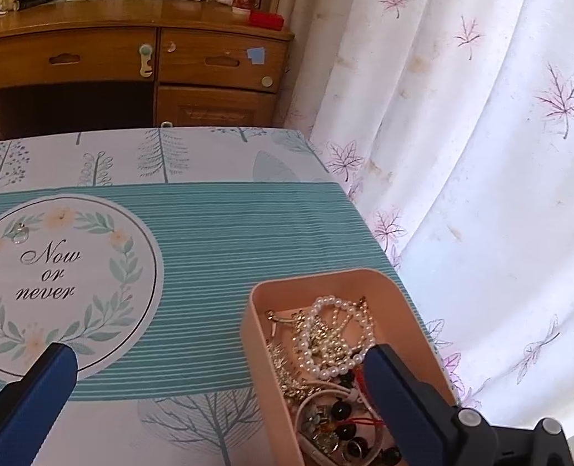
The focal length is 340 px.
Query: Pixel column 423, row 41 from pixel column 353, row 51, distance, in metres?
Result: It's about 0.189 m.
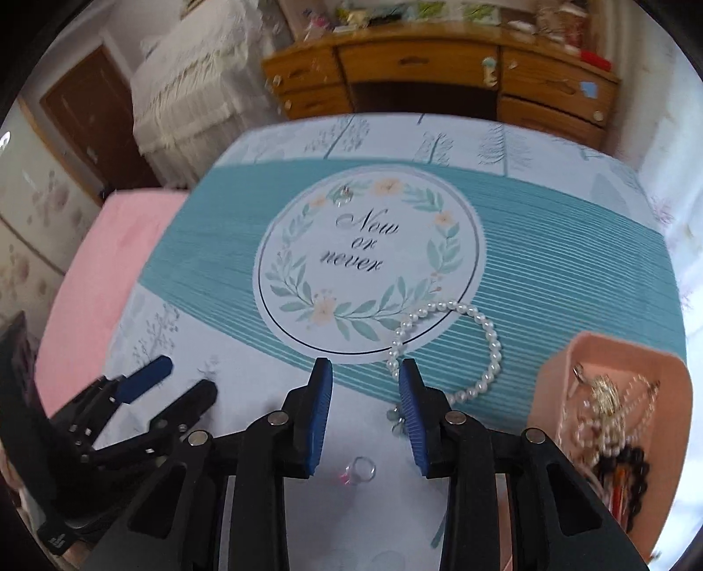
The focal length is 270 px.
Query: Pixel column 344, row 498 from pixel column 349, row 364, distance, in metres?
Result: It's about 0.094 m.
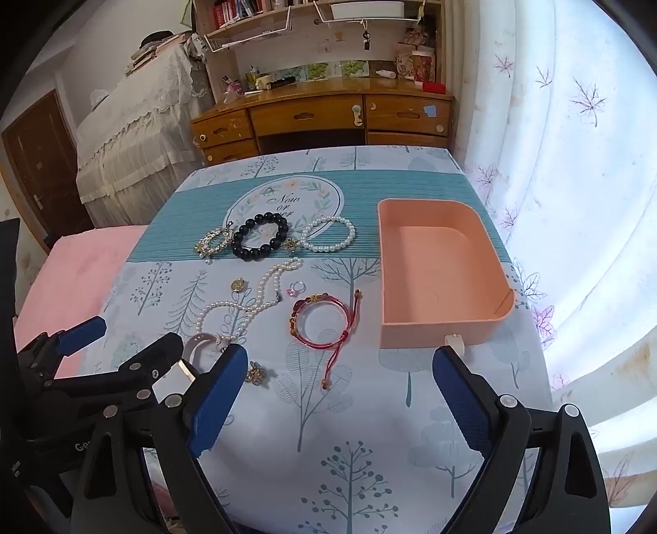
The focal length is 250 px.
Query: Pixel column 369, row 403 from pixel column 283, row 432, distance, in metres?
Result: It's about 0.081 m.
